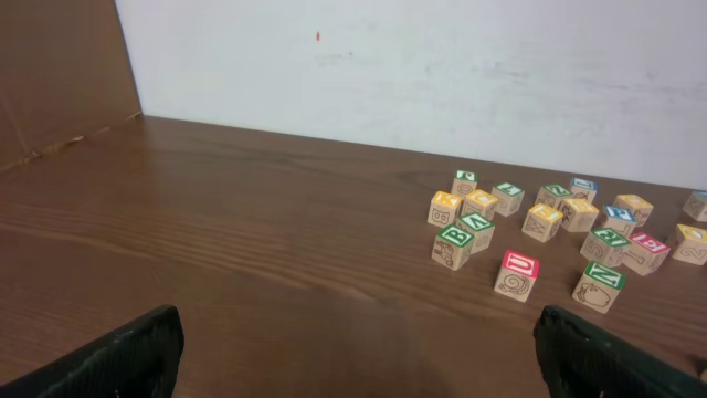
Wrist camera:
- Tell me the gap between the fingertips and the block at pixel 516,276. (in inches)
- Approximately 10.8 in.
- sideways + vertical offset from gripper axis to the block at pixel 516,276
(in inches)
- Right by 5.7 in; down by 5.2 in.
